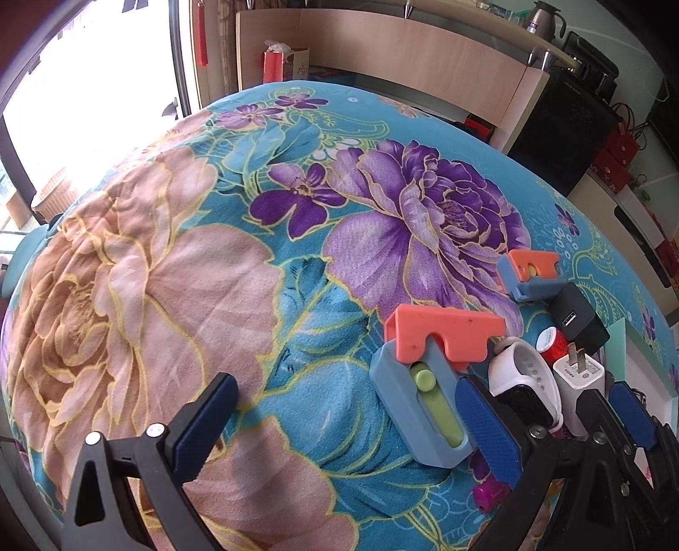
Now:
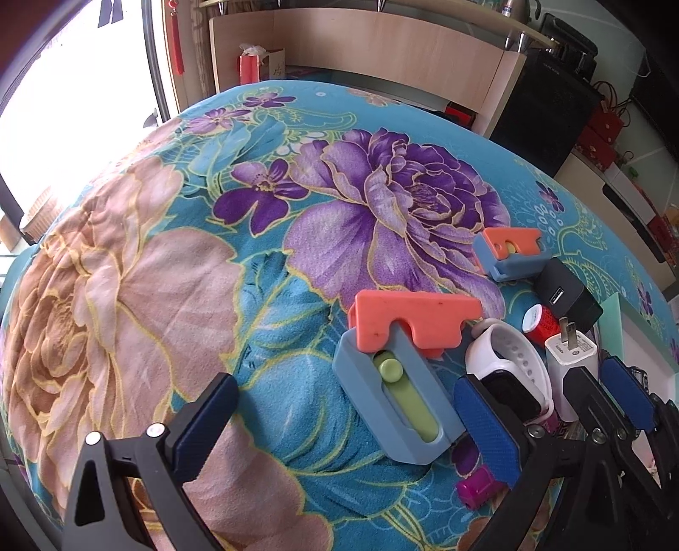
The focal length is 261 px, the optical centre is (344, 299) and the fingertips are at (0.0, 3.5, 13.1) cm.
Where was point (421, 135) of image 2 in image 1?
[449, 150]
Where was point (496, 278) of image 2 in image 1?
[517, 298]
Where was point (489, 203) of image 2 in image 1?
[512, 224]
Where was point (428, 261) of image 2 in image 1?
[458, 278]
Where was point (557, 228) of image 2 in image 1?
[572, 252]
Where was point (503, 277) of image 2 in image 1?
[523, 298]
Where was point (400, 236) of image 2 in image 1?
[433, 252]
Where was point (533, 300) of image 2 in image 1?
[547, 321]
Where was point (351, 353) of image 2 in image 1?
[391, 363]
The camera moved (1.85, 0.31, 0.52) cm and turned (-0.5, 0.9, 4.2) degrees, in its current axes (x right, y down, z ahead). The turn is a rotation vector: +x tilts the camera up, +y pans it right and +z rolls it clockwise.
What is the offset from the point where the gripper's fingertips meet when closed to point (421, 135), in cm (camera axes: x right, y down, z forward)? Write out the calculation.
Match in image 1: (449, 150)
Lens distortion: too large to triangulate
Estimated depth ≈ 23.9 cm
Right of the camera ≈ 8.6 cm
Down from the camera ≈ -18.2 cm
Offset = (right, down, depth) - fingertips = (8.6, -18.2, 23.9) - (0.0, 3.5, 13.1) = (8.6, -21.7, 10.8) cm
Is that point where the fingertips would close? no
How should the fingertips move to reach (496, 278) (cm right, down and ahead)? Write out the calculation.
Match in image 1: (517, 298)
Lens distortion: too large to triangulate
Estimated depth ≈ 15.0 cm
Right of the camera ≈ 10.0 cm
Down from the camera ≈ -1.3 cm
Offset = (right, down, depth) - fingertips = (10.0, -1.3, 15.0) - (0.0, 3.5, 13.1) = (10.0, -4.8, 1.9) cm
Is that point where the fingertips would close? no
